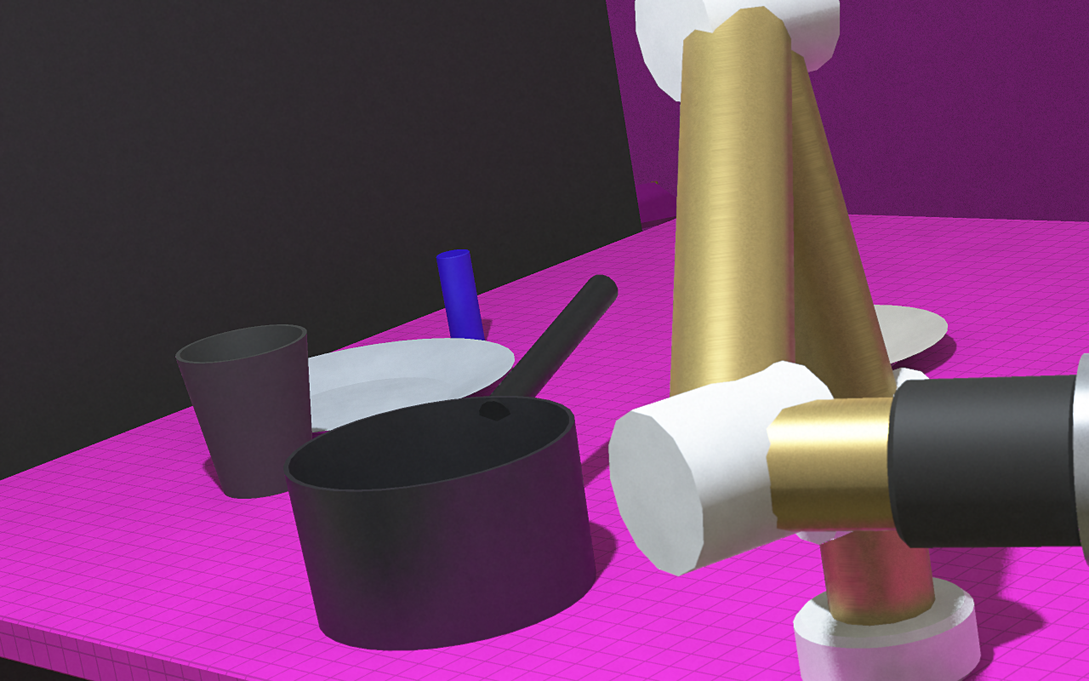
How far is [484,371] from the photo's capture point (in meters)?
1.945

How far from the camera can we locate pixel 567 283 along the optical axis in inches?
88.36

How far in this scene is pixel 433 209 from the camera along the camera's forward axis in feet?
7.656

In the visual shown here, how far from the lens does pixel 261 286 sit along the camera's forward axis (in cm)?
219.9

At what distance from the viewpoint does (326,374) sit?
2.024 m

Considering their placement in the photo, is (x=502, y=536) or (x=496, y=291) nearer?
(x=502, y=536)

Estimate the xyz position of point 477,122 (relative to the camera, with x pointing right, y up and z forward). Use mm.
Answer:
(-61, 200, 2366)

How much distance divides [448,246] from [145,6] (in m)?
0.393

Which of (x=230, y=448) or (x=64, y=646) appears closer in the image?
(x=64, y=646)

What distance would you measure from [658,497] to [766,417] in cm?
5.3

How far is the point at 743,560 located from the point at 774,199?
1.314 ft

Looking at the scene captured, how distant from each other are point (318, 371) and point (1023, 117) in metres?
3.360

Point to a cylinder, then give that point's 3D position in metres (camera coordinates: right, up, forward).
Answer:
(460, 294), at (-0.067, 0.036, 2.058)

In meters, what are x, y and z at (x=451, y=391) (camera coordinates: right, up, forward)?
(-0.070, -0.038, 1.941)

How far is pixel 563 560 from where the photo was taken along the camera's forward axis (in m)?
1.451

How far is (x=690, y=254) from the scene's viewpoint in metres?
1.109

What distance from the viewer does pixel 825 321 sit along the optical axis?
4.057 feet
